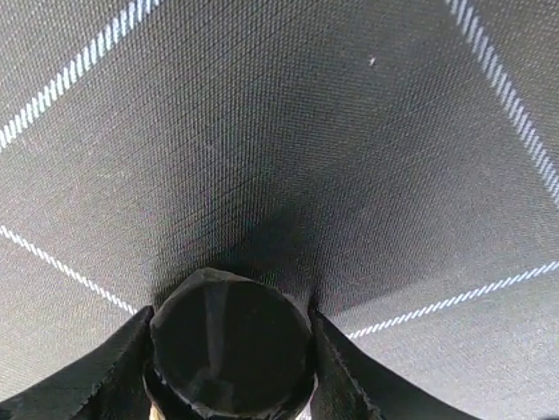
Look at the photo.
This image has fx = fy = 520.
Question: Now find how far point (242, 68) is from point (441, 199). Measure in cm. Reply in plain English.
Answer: I'd say 5.2 centimetres.

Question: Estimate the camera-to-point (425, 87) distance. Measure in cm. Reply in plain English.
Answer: It's roughly 9.5 centimetres from the lens.

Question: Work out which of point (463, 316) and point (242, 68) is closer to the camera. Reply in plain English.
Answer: Looks like point (242, 68).

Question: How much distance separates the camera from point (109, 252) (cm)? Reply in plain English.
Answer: Around 12.9 centimetres.

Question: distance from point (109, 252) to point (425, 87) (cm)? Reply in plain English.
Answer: It's about 8.3 centimetres.

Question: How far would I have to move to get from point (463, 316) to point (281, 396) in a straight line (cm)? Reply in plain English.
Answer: Around 6.2 centimetres, point to point.

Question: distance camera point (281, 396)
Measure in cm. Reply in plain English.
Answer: Estimated at 11.2 centimetres.

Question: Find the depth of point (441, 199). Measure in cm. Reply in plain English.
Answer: I'd say 11.5 centimetres.

